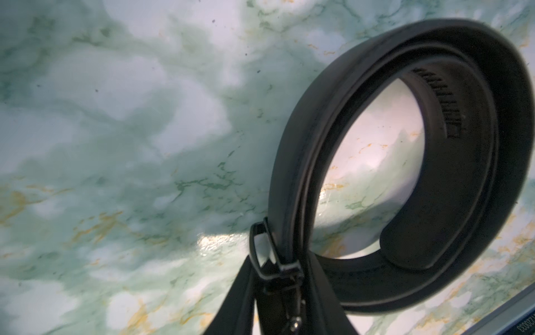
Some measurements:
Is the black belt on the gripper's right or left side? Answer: right
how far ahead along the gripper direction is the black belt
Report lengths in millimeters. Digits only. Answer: 28
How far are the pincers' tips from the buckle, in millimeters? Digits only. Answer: 22
